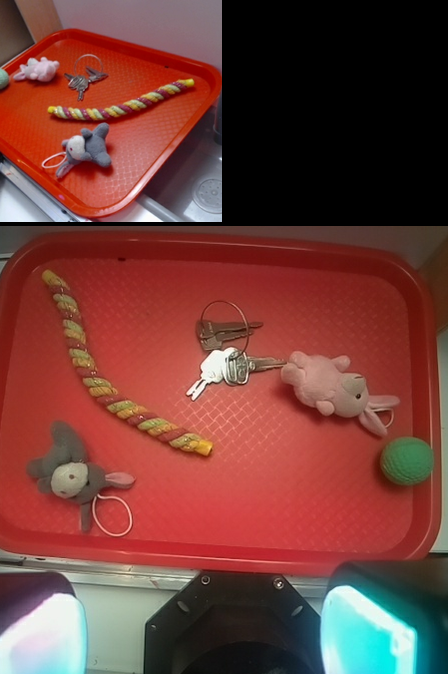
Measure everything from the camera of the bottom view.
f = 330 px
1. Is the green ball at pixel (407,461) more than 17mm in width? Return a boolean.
True
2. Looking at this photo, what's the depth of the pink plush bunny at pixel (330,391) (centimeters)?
It's roughly 27.1cm from the lens.
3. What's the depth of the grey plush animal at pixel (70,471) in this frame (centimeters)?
About 25.7cm.
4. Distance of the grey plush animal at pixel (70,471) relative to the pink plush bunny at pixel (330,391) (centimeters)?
About 22.1cm apart.
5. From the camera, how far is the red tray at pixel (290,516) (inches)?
Its depth is about 11.3in.
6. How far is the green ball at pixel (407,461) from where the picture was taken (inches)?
10.4in.
